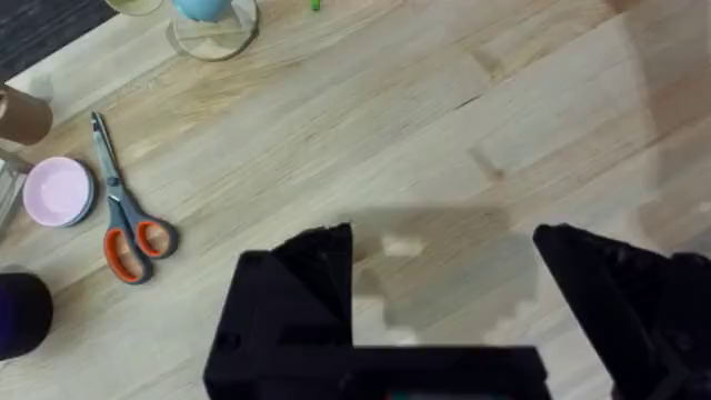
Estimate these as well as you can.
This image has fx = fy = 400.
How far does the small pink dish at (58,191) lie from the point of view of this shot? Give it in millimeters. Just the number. 466
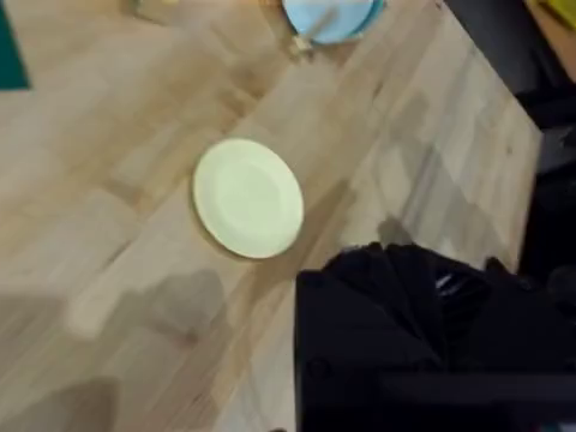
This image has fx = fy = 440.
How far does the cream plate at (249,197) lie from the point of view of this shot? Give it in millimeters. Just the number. 404
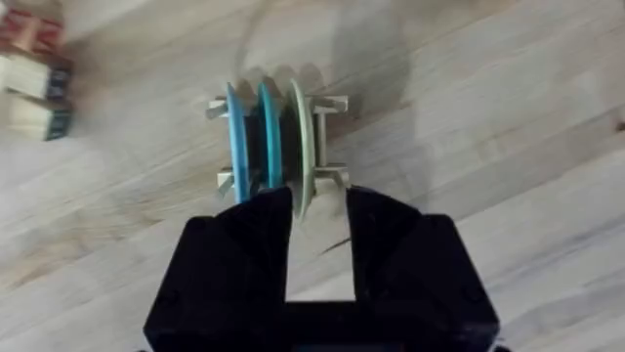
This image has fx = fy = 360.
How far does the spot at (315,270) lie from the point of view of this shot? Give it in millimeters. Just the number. 385
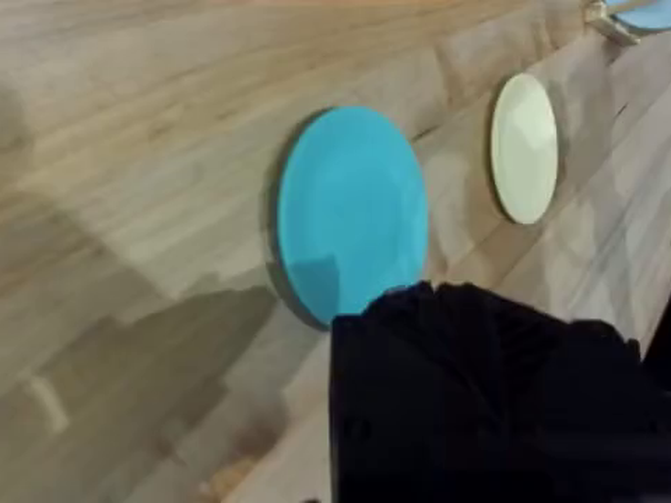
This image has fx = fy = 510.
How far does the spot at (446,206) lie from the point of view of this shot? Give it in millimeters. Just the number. 337
